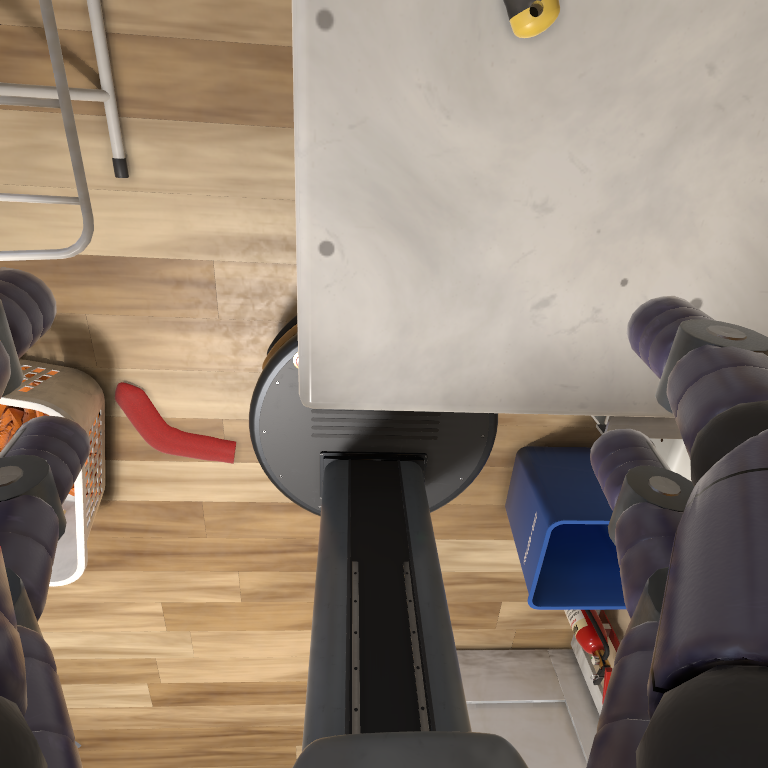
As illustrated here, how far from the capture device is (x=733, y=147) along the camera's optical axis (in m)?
0.417

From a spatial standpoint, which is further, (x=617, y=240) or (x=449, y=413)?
(x=449, y=413)

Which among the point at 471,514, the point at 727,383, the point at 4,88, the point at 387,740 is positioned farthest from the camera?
the point at 471,514

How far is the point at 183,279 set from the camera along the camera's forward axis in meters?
1.296

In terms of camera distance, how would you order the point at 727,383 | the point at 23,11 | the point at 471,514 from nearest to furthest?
the point at 727,383 → the point at 23,11 → the point at 471,514

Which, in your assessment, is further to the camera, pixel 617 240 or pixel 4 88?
pixel 4 88

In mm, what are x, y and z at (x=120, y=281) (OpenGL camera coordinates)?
(-654, 255, -1290)

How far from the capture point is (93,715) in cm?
210.1

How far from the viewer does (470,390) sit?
0.509 m

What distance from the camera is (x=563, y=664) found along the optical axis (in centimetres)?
198.4

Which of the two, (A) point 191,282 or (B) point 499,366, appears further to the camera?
(A) point 191,282

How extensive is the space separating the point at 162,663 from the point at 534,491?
1.574m

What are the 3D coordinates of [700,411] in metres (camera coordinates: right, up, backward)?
(0.059, -0.005, -0.097)

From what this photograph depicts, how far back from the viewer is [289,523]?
5.523 ft

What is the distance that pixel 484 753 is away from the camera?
50.5cm

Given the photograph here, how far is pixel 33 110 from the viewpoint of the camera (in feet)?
3.641

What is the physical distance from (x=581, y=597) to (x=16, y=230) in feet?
5.612

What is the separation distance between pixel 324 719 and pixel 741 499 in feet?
2.600

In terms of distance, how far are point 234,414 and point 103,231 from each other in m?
0.567

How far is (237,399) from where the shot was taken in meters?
1.461

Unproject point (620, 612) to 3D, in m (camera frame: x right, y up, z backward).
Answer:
(0.782, -0.756, -1.718)

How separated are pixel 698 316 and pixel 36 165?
141.8 cm

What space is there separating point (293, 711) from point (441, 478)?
1.507 meters
